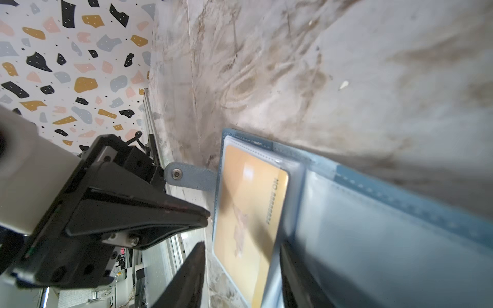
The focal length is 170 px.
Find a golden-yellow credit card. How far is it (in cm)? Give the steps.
Location: (254, 186)
Endpoints: (240, 291), (257, 157)
Apparent size = √((257 − 240)² + (291 − 157)²) = 135 px
Physical size ≈ 8.5 cm
Distance = focal length × physical size / apparent size = 170 × 8.5 / 135 = 10.7 cm
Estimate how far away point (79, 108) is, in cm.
53.4
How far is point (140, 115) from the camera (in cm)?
62.9
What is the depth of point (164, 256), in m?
0.336
